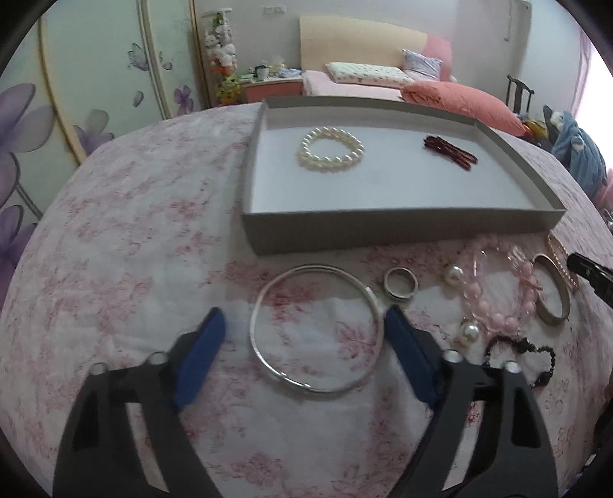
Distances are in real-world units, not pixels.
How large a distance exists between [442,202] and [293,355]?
16.7cm

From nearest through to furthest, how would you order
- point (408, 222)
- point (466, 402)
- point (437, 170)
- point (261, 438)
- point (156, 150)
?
point (466, 402)
point (261, 438)
point (408, 222)
point (437, 170)
point (156, 150)

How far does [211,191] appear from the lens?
18.3 cm

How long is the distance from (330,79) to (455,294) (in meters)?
1.848

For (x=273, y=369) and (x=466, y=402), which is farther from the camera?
(x=273, y=369)

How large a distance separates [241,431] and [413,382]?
3.13 inches

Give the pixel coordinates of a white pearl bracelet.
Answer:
(330, 151)

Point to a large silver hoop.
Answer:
(264, 306)

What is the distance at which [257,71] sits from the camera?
1498 mm

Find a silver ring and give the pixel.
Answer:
[400, 282]

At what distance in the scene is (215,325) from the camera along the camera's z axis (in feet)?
0.328

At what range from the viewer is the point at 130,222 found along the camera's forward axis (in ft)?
0.545

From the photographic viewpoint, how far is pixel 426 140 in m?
0.228

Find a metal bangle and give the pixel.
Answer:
(552, 290)

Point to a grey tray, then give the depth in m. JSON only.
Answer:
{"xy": [402, 229], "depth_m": 0.133}

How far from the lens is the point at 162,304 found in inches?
4.79

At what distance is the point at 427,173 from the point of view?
0.650 ft

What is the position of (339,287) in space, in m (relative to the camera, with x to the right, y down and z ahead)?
(0.019, 0.021, 0.130)

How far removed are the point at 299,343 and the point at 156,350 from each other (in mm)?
82

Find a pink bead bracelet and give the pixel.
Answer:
(498, 290)

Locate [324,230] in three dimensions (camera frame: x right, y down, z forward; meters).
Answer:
(0.010, -0.011, 0.128)

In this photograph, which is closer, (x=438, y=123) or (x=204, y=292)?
(x=204, y=292)

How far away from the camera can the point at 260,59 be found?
152.6 centimetres
